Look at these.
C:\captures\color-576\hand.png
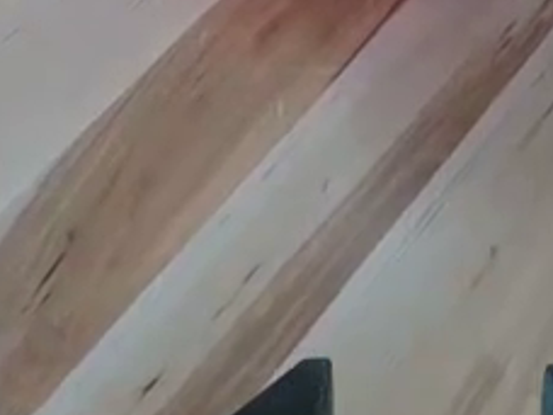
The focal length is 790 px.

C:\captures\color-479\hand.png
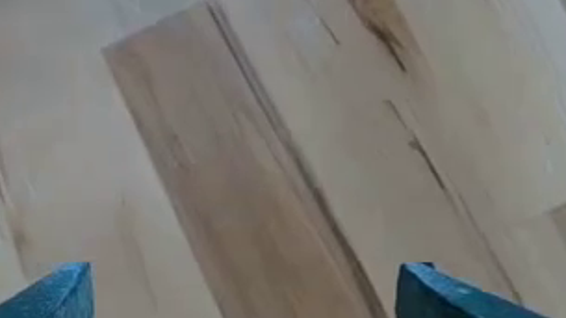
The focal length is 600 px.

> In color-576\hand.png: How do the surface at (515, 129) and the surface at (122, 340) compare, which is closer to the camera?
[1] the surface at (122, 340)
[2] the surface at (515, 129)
1
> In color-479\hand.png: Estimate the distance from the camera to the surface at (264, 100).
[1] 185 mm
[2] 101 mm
1
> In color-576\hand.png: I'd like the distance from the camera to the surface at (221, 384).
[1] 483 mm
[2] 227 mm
2
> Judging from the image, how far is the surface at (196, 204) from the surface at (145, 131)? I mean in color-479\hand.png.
27 mm.
